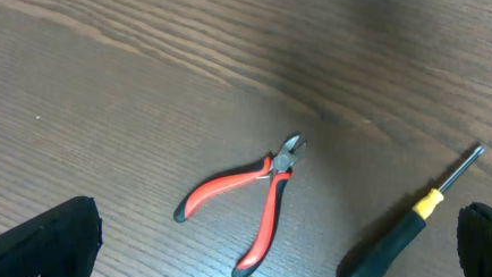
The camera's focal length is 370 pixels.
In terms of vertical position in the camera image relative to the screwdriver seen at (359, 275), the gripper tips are further up.
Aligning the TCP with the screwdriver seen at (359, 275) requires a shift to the right.
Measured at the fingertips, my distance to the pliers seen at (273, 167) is 18.5 cm.
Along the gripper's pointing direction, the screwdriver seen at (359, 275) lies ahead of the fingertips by 10.0 cm.
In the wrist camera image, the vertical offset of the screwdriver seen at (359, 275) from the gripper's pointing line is 15.3 cm down.
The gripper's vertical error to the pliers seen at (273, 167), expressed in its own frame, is 10.3 cm down.
